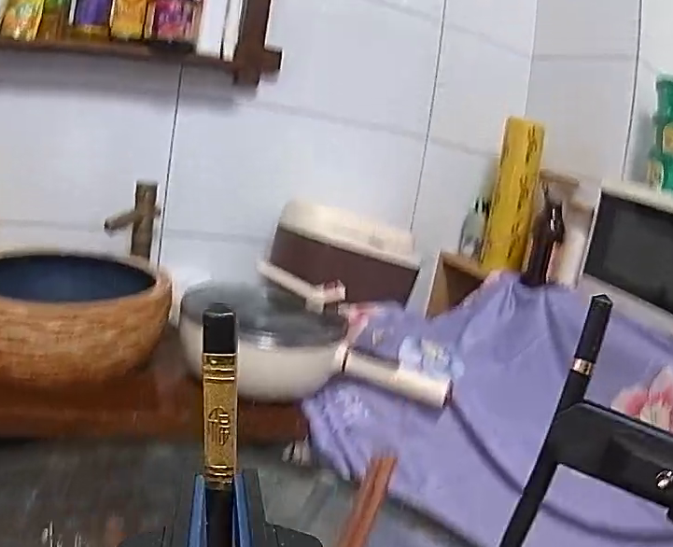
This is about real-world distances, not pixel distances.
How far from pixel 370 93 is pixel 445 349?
2.020 feet

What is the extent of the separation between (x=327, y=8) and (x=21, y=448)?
3.512 ft

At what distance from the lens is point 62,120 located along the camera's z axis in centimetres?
103.6

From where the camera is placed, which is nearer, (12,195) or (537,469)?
(537,469)

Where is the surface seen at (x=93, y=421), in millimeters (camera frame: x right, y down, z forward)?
(-337, 206, 730)

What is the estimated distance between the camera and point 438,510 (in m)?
0.820

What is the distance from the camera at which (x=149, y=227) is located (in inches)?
42.70

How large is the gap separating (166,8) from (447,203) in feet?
2.685

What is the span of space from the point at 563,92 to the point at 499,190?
332 mm

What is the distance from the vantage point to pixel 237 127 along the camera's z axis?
118.6 centimetres

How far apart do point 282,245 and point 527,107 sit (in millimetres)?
808

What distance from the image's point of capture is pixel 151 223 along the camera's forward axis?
108.9 centimetres

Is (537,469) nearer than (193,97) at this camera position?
Yes

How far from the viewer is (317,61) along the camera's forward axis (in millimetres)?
1216

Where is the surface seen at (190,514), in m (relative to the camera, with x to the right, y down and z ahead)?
(-0.026, 0.044, 0.096)

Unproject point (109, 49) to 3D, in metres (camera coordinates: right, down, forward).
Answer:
(-0.405, -0.434, 0.963)

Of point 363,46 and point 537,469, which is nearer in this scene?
point 537,469

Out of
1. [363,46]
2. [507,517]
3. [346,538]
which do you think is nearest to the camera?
[346,538]

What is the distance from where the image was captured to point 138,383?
863 mm

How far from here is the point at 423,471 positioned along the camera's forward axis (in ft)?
2.830

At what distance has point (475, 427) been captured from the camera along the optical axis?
34.69 inches

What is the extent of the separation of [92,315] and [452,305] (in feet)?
3.066

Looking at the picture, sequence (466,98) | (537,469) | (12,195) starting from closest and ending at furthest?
(537,469), (12,195), (466,98)
